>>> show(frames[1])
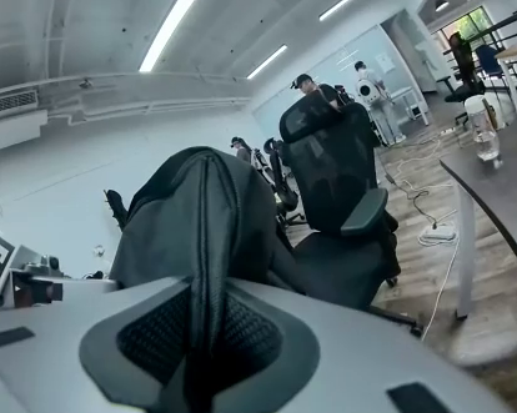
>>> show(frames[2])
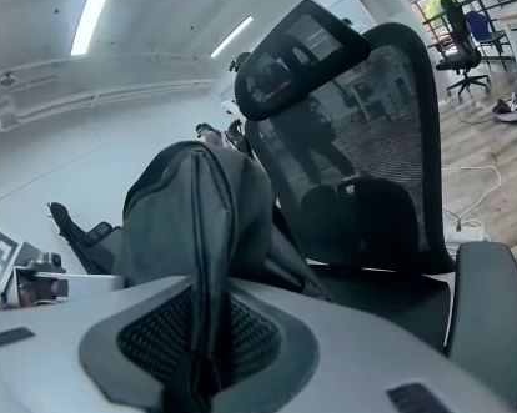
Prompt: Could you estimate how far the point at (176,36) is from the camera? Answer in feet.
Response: 9.7

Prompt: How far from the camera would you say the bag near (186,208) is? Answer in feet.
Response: 0.3

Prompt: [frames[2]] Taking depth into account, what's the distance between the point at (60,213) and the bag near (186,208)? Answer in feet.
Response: 8.3

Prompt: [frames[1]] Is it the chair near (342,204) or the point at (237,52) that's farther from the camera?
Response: point at (237,52)

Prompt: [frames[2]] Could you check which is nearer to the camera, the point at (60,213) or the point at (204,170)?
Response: point at (204,170)

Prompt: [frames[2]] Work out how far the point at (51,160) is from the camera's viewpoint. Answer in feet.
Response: 5.0

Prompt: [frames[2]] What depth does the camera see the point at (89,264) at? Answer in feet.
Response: 5.1

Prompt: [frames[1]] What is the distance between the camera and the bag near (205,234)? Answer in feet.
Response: 0.3

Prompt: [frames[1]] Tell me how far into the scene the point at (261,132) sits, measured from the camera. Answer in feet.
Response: 19.8

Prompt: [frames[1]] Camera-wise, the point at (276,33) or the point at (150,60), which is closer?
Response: point at (150,60)

